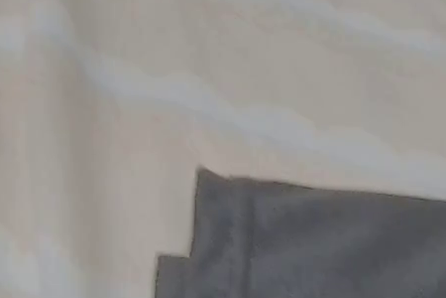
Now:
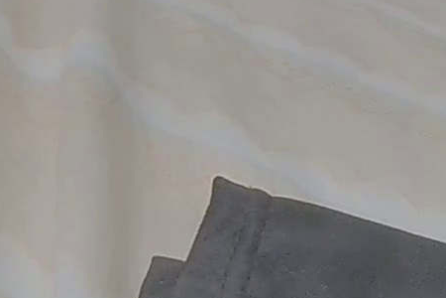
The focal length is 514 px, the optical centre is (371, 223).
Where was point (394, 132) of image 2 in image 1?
[370, 75]
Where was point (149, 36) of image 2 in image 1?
out of view
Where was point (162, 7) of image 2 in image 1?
out of view
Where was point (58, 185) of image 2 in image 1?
[30, 161]
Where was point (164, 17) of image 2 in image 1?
out of view
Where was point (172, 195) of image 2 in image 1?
[147, 159]
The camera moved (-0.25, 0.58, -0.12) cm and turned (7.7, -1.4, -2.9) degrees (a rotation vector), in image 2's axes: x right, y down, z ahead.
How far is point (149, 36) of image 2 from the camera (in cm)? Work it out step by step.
In image 1: out of view, so can't triangulate
Estimated depth ≈ 18.1 cm
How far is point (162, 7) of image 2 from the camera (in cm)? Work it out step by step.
In image 1: out of view, so can't triangulate
Estimated depth ≈ 19.7 cm
